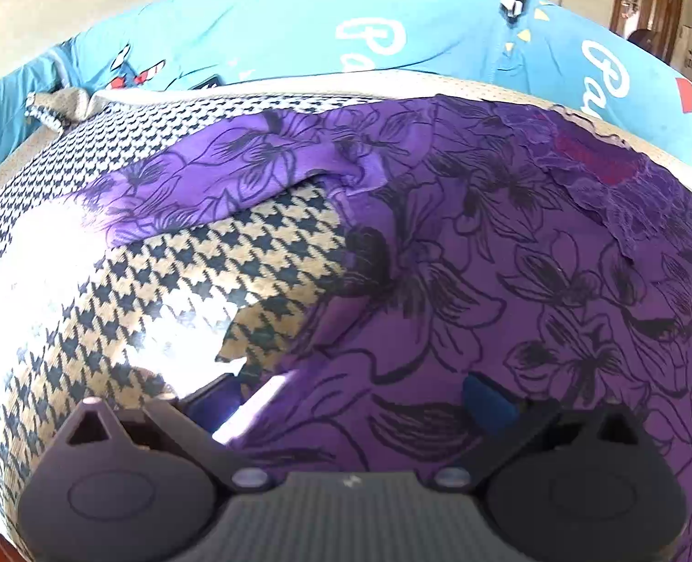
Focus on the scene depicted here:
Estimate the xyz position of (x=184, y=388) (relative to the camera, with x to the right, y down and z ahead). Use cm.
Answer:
(-8.4, 5.5, 15.6)

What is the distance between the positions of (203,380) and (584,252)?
0.27 meters

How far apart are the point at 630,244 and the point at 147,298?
0.37 m

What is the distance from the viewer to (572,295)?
188 millimetres

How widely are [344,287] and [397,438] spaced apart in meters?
0.08

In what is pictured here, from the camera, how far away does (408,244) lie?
8.06 inches

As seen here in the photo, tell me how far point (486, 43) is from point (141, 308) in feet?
1.51

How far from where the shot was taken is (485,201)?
0.23 meters

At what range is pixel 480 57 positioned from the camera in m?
0.34

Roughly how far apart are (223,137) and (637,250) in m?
0.38

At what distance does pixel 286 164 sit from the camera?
0.22 m

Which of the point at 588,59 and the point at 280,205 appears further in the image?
the point at 588,59

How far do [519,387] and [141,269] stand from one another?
244 millimetres

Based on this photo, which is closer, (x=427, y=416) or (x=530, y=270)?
(x=427, y=416)

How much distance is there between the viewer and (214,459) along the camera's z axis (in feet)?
0.20

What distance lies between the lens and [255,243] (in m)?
0.22

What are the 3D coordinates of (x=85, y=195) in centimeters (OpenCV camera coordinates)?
(-25.0, -8.5, 25.1)

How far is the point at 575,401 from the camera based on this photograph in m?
0.14

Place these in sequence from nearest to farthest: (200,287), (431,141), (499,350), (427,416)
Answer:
(427,416)
(499,350)
(200,287)
(431,141)

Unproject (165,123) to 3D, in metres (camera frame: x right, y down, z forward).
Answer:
(-0.224, -0.199, 0.352)

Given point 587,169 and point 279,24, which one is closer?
point 587,169

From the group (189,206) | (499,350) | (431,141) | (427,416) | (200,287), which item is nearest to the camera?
(427,416)

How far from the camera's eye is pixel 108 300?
19.0 cm
